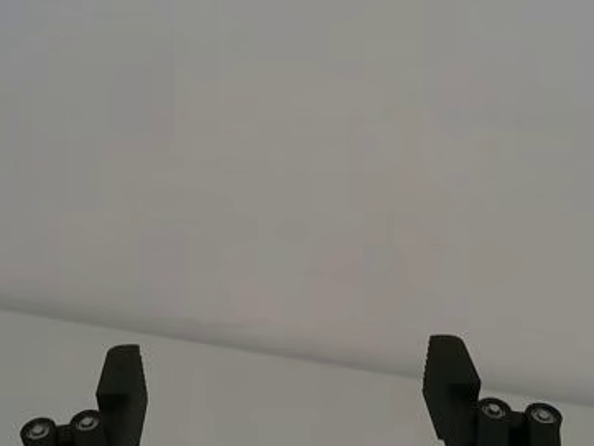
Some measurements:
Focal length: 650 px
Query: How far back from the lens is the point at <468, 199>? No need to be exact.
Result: The camera is 16 in from the point at <468, 199>.
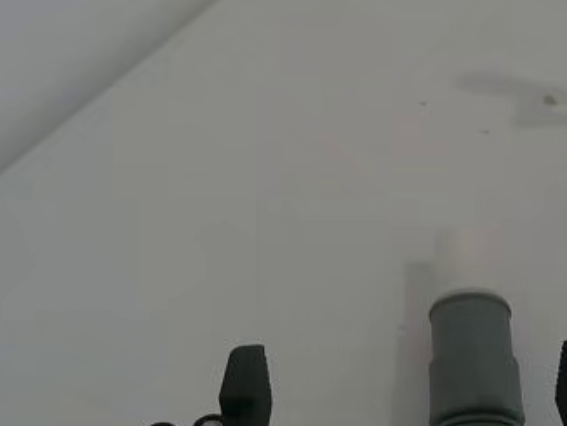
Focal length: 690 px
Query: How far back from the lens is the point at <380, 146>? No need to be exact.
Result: The camera is 11 in from the point at <380, 146>.
